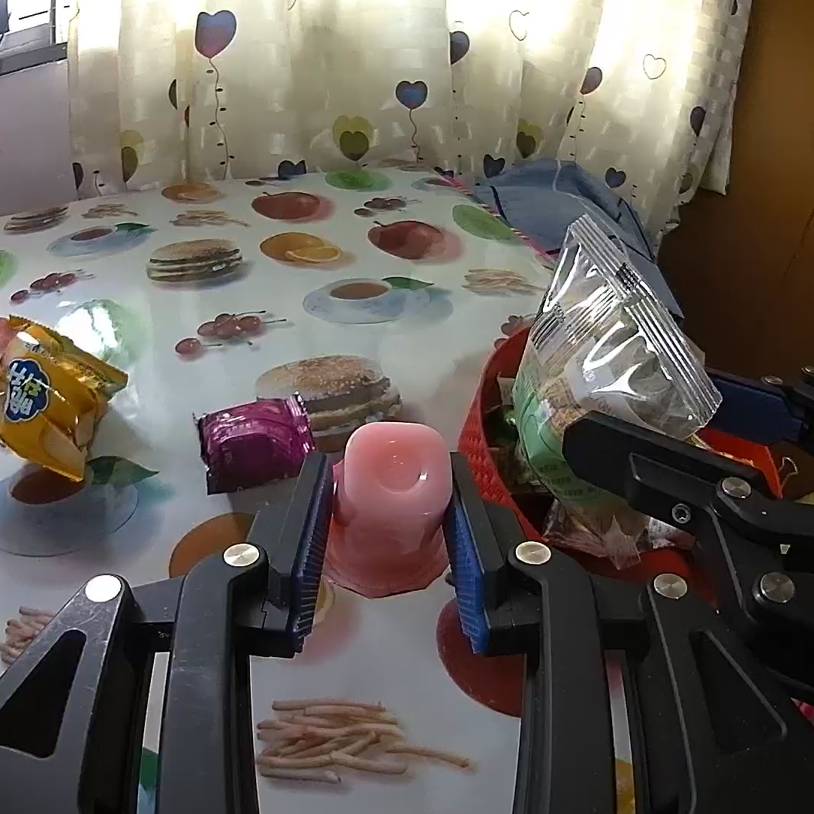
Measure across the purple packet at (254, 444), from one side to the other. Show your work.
Actual size ≈ 4.3 cm
Edges: (244, 404), (265, 483)
Size in the image = sqrt((265 - 244)^2 + (483 - 404)^2) = 82 px
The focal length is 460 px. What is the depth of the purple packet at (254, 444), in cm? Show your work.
Depth = focal length * actual size / size in the image = 460 * 4.3 / 82 = 24.1 cm
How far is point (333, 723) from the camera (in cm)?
14.8
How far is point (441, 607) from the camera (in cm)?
19.8
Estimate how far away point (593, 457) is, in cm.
10.4
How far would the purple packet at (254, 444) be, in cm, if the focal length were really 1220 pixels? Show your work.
Depth = focal length * actual size / size in the image = 1220 * 4.3 / 82 = 64.0 cm
